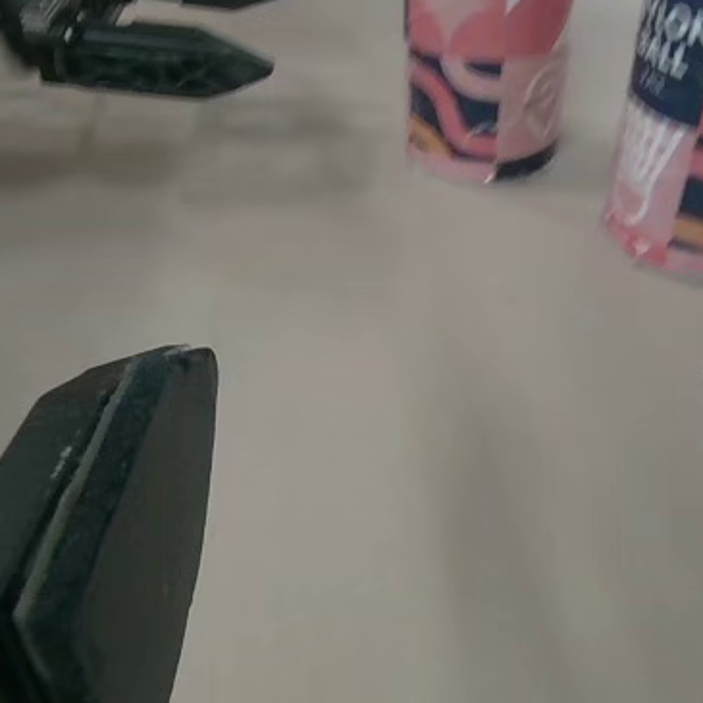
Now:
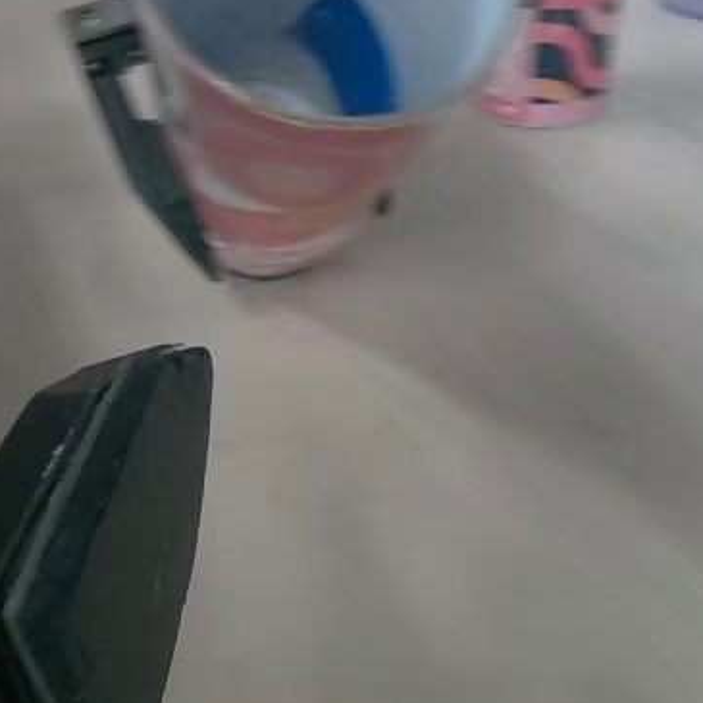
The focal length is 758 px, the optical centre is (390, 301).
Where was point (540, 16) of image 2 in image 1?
[698, 142]
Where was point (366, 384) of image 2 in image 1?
[276, 638]
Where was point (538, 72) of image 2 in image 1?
[688, 208]
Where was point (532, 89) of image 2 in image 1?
[676, 227]
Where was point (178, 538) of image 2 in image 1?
on the gripper
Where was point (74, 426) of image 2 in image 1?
on the gripper
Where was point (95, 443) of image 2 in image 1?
on the gripper
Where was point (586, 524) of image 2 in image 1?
out of view
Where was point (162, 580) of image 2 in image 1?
on the gripper
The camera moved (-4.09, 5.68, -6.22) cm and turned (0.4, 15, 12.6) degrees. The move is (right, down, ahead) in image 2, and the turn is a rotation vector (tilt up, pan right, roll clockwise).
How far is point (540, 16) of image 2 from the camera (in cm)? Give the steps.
Match in image 1: (698, 142)
Lens distortion: small
Without the rotation = (698, 142) rotated by (-0.4, -15, -12.6) degrees = (448, 119)
Disparity in y = 119 - 16 = 103 px
Pixels from centre = 119 - 301 = -182 px
Depth = (focal length * move down - pixels from centre * move ahead) / disparity = (758 * 5.68 - (-182) * (-6.22)) / 103 = (4305.44 - 1132.04) / 103 = 3173.4 / 103 = 30.8 cm
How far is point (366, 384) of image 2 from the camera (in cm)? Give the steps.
Match in image 1: (276, 638)
Lens distortion: small
Without the rotation = (276, 638) rotated by (-0.4, -15, -12.6) degrees = (146, 707)
Disparity in y = 707 - 384 = 323 px
Pixels from centre = 707 - 301 = 406 px
Depth = (focal length * move down - pixels from centre * move ahead) / disparity = (758 * 5.68 - 406 * (-6.22)) / 323 = (4305.44 - (-2525.32)) / 323 = 6830.76 / 323 = 21.1 cm
